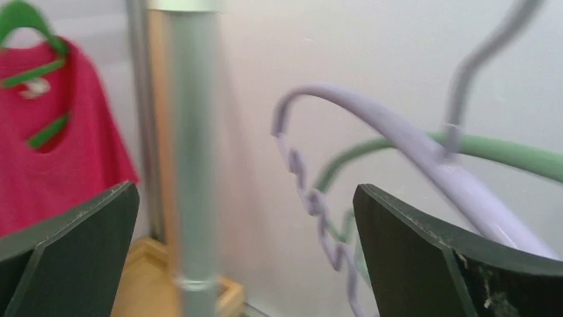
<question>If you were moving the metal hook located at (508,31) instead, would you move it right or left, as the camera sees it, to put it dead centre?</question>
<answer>Left</answer>
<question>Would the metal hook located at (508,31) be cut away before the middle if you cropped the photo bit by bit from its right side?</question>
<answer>Yes</answer>
